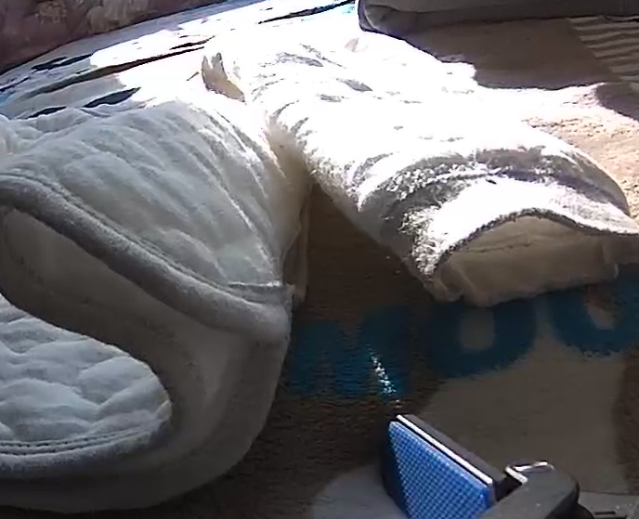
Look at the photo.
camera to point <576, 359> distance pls 14.8 cm
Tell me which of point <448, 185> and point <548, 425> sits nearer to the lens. point <548, 425>
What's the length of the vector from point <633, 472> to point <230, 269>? 8.7 cm
